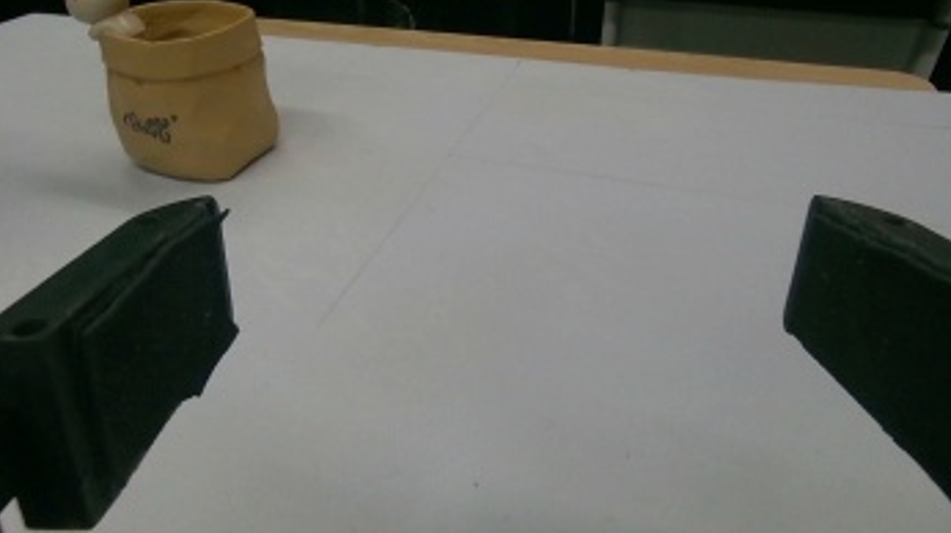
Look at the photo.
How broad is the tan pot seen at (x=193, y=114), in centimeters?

7.6cm

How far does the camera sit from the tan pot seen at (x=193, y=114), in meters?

0.290m

